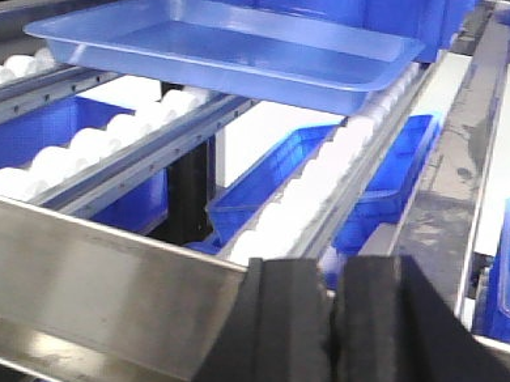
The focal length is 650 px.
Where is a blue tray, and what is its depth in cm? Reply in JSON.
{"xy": [222, 49], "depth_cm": 65.5}
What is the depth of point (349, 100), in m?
0.496
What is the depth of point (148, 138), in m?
0.469
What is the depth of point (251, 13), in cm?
73.8
